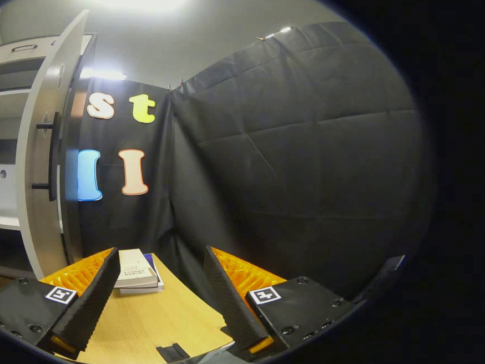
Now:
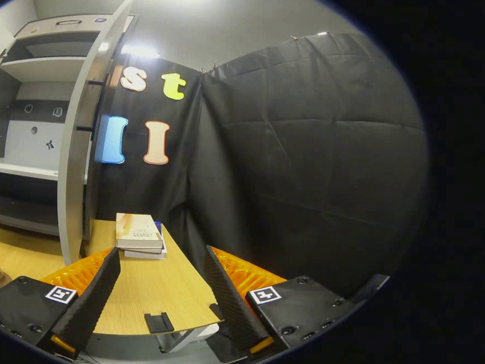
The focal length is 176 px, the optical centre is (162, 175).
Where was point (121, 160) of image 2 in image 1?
[98, 196]
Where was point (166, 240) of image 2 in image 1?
[161, 271]
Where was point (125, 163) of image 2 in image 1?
[103, 199]
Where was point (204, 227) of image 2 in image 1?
[197, 250]
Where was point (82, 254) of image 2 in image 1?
hidden
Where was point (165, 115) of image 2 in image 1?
[137, 141]
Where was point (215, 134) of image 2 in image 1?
[191, 154]
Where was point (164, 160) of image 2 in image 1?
[144, 189]
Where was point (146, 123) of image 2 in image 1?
[119, 153]
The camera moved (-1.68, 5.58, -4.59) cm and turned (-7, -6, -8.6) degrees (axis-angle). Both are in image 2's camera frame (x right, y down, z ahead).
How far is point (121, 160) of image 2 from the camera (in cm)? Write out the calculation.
In image 1: (98, 196)
Lens distortion: small
Without the rotation = (98, 196) rotated by (7, 6, 8.6) degrees = (118, 166)
Disparity in y = 166 − 160 = 6 px, too small to triangulate
Estimated depth ≈ 98.4 cm
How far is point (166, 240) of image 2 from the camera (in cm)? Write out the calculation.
In image 1: (161, 271)
Lens distortion: too large to triangulate
Estimated depth ≈ 85.6 cm
